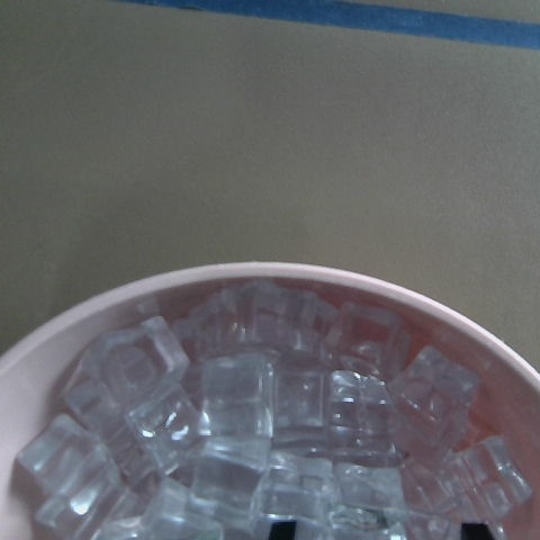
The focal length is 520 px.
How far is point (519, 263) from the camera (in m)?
0.23
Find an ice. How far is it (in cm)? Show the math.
Position in the image: (367, 342)
Opposite edges: (330, 332), (408, 350)
Apparent size = sqrt((408 - 330)^2 + (350 - 332)^2) = 80 px
Real size: about 2.8 cm
Depth = focal length * real size / apparent size = 520 * 2.8 / 80 = 18.2 cm
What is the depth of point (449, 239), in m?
0.23
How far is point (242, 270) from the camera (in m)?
0.13
